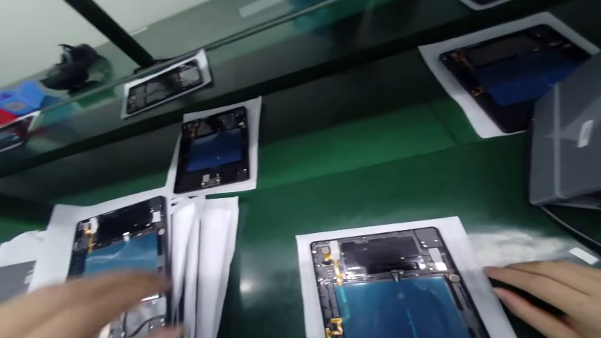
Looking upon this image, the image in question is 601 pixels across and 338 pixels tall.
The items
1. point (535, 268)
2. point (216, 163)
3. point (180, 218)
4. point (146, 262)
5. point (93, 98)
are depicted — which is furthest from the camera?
point (93, 98)

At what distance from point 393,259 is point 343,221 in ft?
0.29

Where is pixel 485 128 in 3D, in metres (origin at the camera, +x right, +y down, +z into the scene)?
(0.255, -0.071, 0.353)

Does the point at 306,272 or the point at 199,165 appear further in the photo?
the point at 199,165

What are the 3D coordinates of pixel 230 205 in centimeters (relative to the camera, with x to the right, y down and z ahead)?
(-11.0, 7.5, 36.5)

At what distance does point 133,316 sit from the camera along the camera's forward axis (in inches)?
9.38

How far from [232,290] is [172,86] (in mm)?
706

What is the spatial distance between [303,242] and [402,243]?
123 millimetres

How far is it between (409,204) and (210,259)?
0.28 meters

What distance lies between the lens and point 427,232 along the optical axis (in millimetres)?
276

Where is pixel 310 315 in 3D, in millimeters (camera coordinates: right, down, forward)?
(12, 226, 247)

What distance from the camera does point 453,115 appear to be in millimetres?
383

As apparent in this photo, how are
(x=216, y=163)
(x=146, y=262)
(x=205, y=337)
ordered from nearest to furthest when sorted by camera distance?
1. (x=205, y=337)
2. (x=146, y=262)
3. (x=216, y=163)

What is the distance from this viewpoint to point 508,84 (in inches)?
15.26

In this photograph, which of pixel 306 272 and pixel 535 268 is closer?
pixel 535 268

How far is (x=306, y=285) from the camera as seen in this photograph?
0.27m

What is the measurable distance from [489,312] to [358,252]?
142 millimetres

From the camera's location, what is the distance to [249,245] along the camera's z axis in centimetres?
33.3

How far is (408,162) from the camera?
1.125ft

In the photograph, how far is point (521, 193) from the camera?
0.28 m

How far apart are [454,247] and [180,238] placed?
336 millimetres

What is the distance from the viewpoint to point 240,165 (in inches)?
17.36

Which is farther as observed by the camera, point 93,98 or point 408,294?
point 93,98
